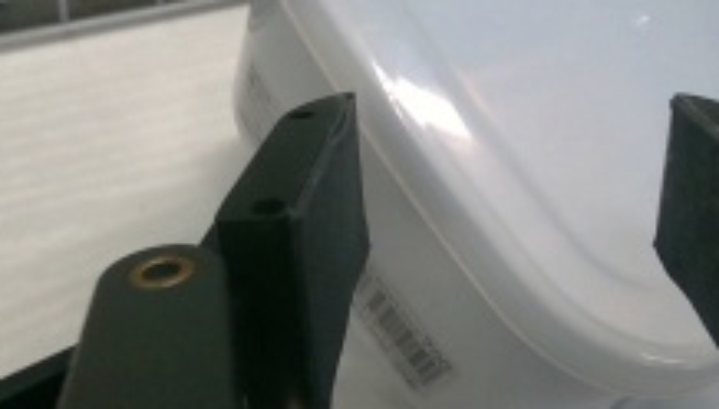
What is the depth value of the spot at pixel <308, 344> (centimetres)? 8.9cm.
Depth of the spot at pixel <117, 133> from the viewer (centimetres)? Roughly 43.0cm from the viewpoint.
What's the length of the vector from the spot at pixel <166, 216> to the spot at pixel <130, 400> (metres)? 0.346m
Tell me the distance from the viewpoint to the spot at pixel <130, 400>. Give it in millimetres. I'd say 66mm.
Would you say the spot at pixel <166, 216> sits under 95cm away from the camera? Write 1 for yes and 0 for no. 1
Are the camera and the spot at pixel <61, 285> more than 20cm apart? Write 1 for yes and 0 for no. 1
